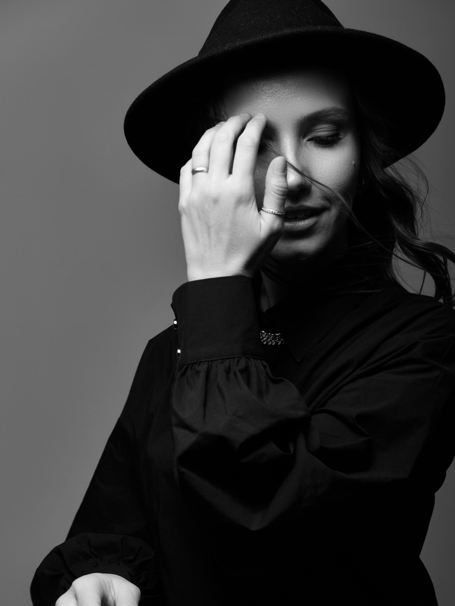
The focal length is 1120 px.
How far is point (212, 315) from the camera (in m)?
1.01
